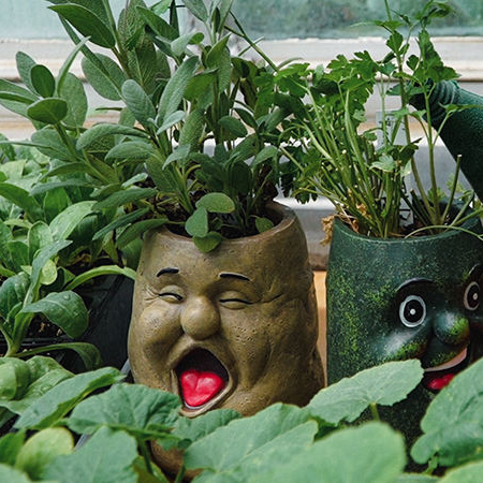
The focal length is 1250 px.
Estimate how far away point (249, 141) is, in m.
0.930
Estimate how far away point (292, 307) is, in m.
0.935
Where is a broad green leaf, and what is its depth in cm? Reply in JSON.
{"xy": [253, 440], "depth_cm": 62.7}
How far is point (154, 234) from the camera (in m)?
0.929
